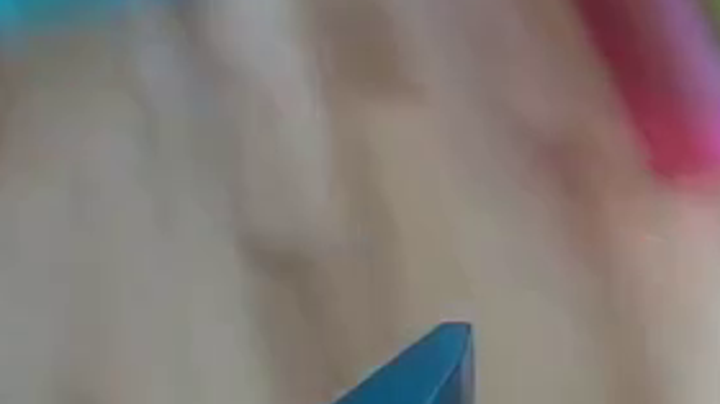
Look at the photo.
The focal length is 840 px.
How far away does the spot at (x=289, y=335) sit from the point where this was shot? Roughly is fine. About 28 centimetres.
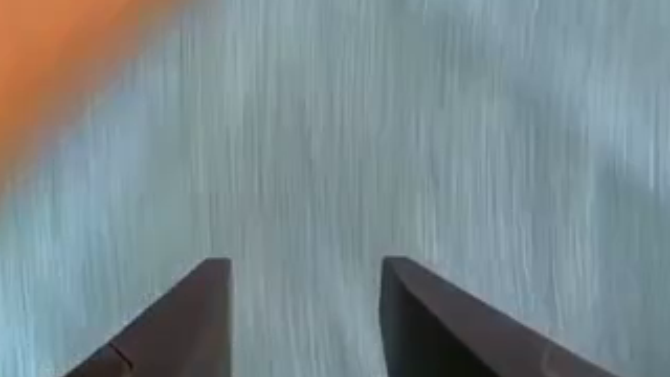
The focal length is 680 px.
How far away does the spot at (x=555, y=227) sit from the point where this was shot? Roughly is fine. About 19 centimetres.
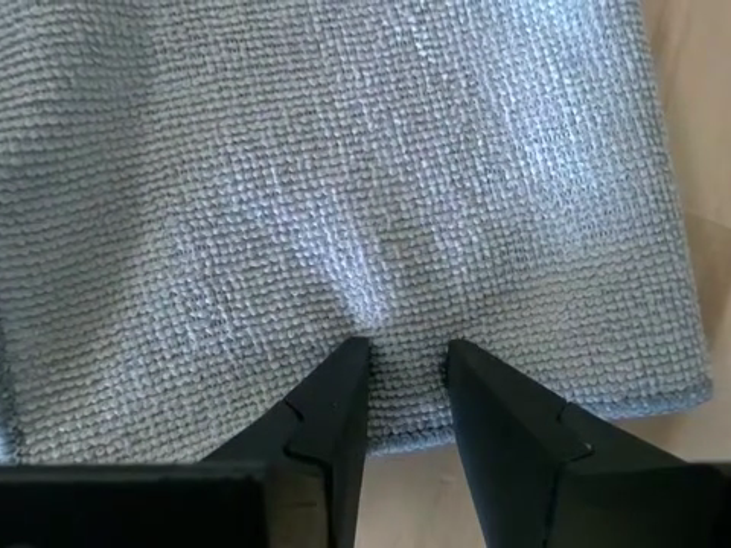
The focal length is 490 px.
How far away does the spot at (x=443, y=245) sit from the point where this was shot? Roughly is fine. About 11 centimetres.
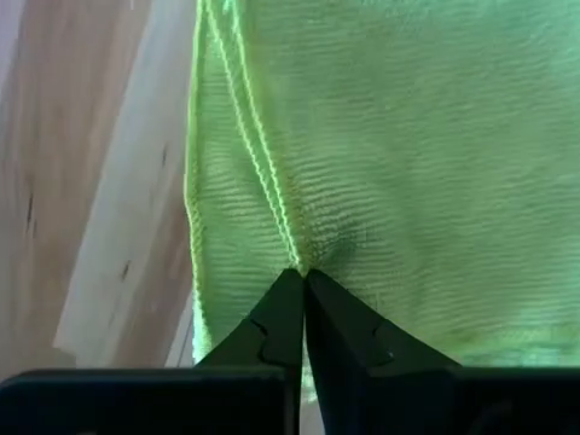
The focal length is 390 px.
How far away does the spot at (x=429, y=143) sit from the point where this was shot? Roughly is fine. About 12 centimetres.
